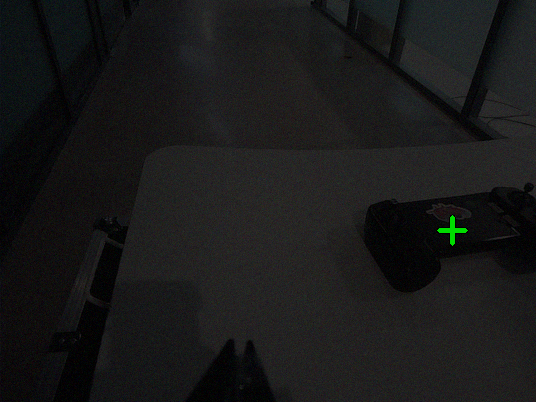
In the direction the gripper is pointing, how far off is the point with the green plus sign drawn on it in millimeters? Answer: ~287 millimeters.
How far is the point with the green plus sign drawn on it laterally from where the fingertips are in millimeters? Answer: 200 millimeters right.
